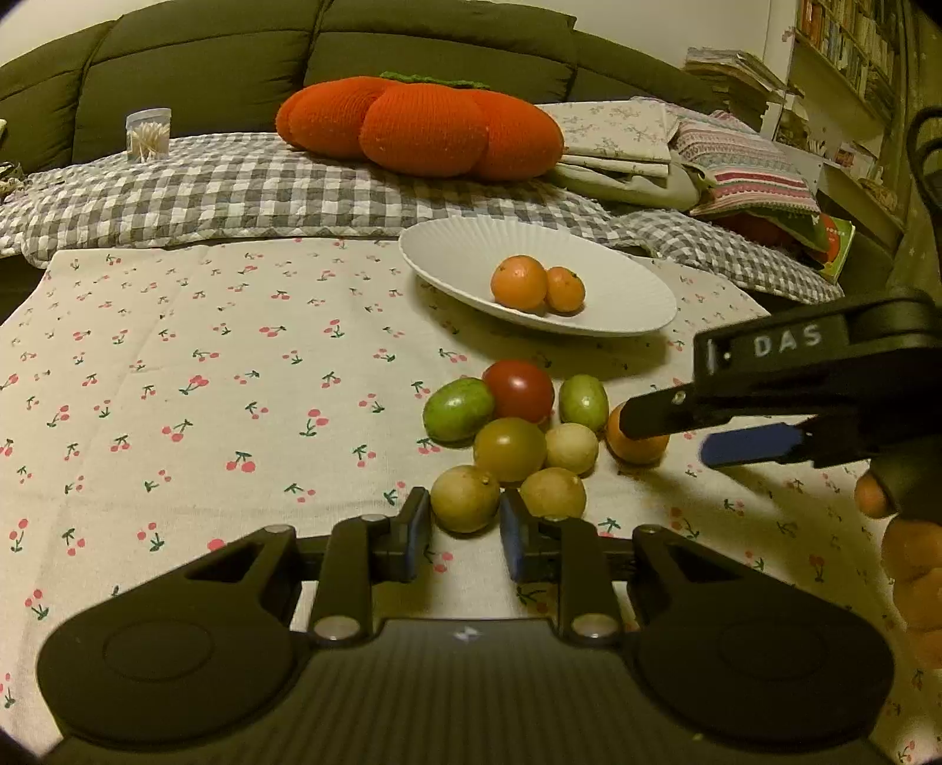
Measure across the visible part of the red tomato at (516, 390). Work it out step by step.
True size ≈ 3.4 cm
Opposite edges: (485, 385), (554, 396)
Size in the image = sqrt((554 - 485)^2 + (396 - 385)^2) = 70 px
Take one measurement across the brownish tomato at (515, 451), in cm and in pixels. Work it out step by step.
True size ≈ 3.1 cm
Opposite edges: (473, 451), (546, 451)
Size in the image = 546 - 473 = 73 px
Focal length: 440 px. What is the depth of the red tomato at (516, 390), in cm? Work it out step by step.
Depth = focal length * true size / size in the image = 440 * 3.4 / 70 = 21.4 cm
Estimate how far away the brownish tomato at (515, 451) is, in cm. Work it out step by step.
Depth = focal length * true size / size in the image = 440 * 3.1 / 73 = 18.7 cm
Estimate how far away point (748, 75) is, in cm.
77.8
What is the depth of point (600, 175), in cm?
58.9
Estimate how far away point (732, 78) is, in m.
0.82
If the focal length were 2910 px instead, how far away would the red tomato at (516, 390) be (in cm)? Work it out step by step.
Depth = focal length * true size / size in the image = 2910 * 3.4 / 70 = 141.3 cm
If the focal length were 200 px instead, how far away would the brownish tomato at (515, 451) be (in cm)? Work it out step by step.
Depth = focal length * true size / size in the image = 200 * 3.1 / 73 = 8.5 cm
